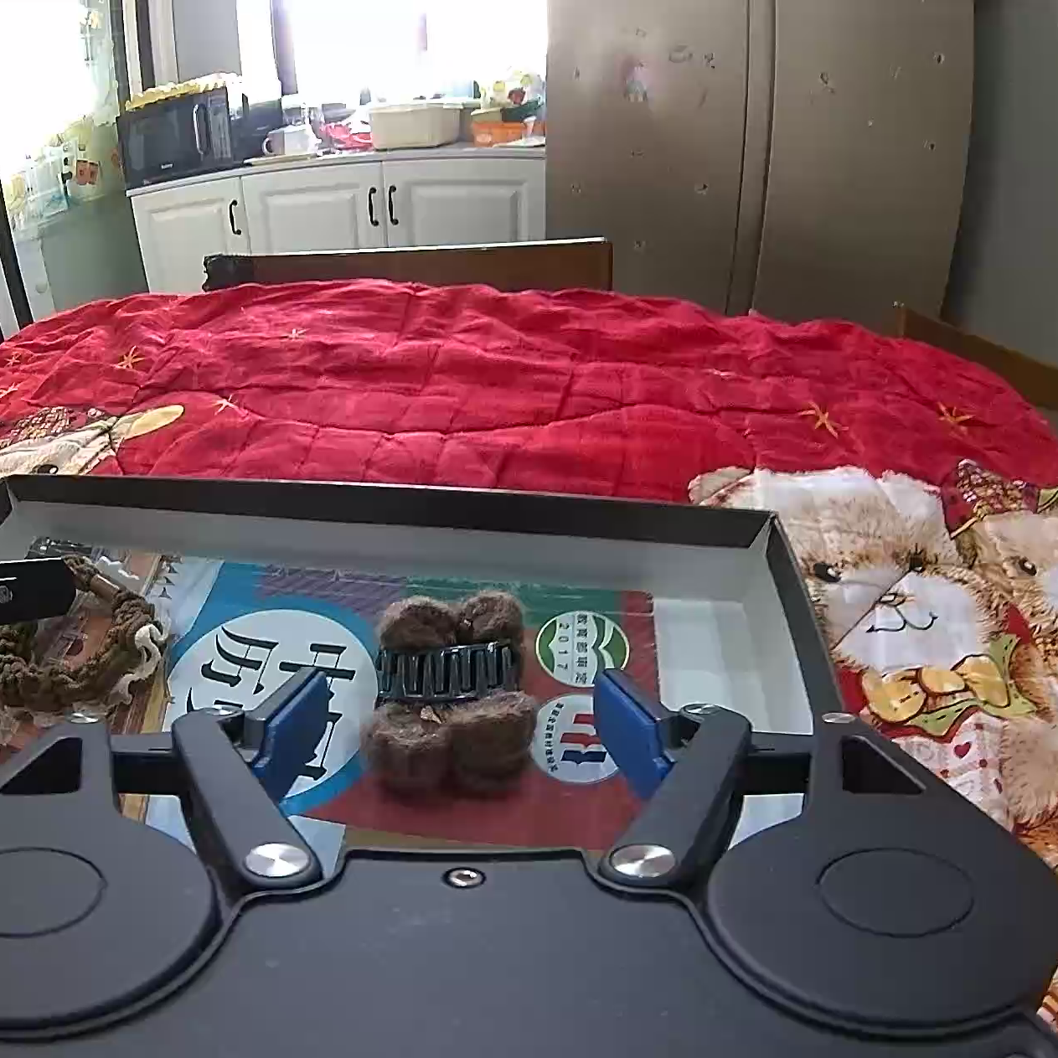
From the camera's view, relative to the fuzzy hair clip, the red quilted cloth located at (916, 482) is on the right.
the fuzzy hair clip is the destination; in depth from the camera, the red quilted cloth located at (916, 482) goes closer
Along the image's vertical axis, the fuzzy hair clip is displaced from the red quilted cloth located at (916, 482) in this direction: down.
